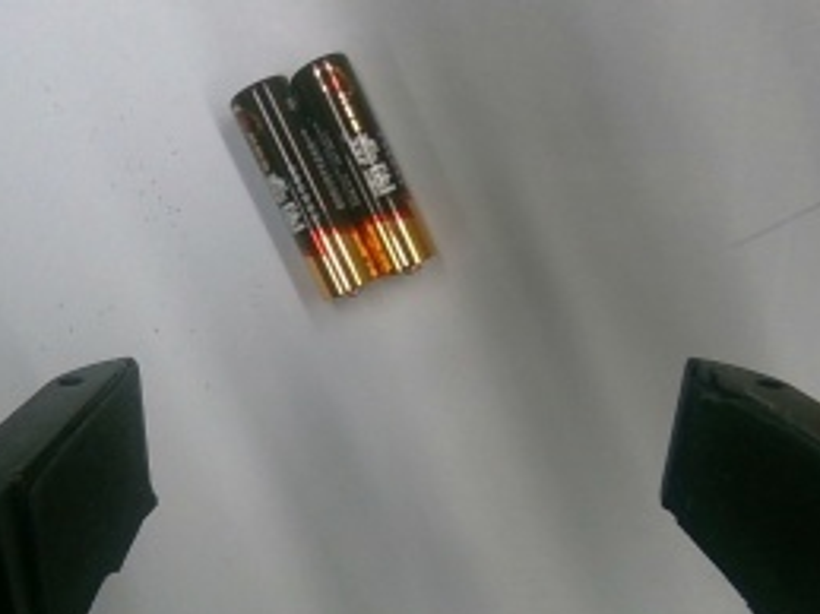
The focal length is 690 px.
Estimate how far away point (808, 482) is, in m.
0.073
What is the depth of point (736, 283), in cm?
17.7
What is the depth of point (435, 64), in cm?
16.1
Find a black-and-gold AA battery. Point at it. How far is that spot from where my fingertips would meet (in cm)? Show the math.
Where the fingertips would meet: at (404, 420), depth ≈ 11.2 cm
Black-and-gold AA battery: at (261, 106), depth ≈ 14.7 cm
Ahead = object depth - fingertip depth = 14.7 - 11.2 = 3.5 cm
Right of the fingertips ≈ -2.8 cm
Down from the fingertips ≈ -6.5 cm
Distance = √(ahead² + right² + down²) = √(3.5² + (-2.8)² + (-6.5)²) = 7.9 cm
